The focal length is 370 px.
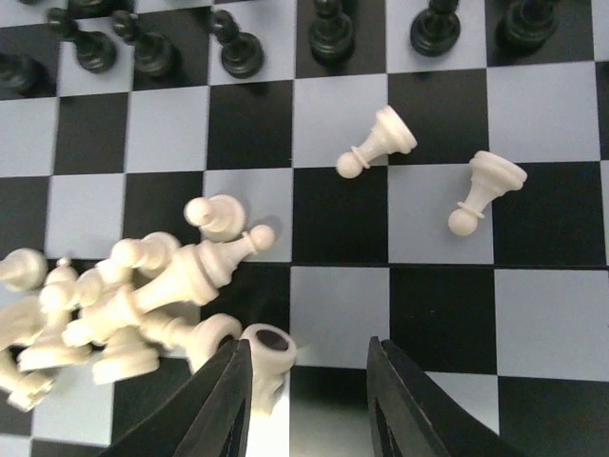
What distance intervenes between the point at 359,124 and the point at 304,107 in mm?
20

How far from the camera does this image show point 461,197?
0.117 m

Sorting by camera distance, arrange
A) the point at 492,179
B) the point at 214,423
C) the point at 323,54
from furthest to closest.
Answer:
the point at 323,54
the point at 492,179
the point at 214,423

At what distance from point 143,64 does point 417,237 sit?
0.375 ft

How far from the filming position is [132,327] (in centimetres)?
11.6

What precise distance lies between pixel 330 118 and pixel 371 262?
5.0 centimetres

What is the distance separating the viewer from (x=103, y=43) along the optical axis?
137 millimetres

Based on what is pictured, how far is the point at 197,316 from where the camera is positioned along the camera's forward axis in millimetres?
125

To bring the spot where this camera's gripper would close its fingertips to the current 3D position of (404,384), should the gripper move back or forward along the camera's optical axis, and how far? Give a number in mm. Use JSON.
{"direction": "back", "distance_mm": 26}

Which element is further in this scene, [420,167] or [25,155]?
[25,155]

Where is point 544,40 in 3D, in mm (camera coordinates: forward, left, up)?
(115, -76, 59)

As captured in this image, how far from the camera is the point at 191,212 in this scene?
0.106 metres

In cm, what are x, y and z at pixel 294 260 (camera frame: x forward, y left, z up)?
(12.3, 0.3, -1.1)

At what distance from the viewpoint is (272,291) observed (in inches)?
4.86

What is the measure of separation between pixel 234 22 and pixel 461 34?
74 millimetres

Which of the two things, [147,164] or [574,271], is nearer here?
[574,271]

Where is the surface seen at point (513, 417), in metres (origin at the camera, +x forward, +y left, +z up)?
(0.109, -0.062, -0.056)

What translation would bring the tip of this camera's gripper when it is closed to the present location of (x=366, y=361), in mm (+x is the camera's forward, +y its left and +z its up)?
(21, -19, -7)

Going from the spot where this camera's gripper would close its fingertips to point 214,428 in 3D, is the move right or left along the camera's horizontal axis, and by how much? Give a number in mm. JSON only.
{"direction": "left", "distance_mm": 18}

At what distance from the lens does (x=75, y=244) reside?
0.138 m

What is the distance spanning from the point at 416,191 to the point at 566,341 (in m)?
0.062

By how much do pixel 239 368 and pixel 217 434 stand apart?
1.7 cm

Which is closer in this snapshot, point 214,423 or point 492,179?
point 214,423

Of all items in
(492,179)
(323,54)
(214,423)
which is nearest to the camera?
(214,423)

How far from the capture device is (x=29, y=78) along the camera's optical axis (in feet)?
0.474

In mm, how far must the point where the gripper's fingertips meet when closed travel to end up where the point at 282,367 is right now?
17

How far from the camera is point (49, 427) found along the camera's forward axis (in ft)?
0.435
